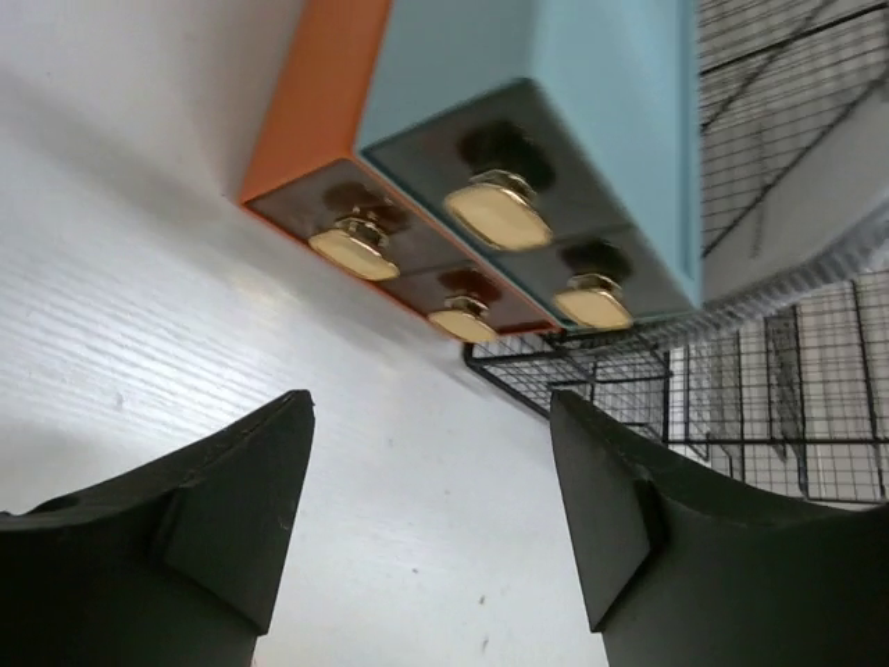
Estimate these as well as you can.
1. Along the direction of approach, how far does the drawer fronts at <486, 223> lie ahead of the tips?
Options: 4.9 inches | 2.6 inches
2.6 inches
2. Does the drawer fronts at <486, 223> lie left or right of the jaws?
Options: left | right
right
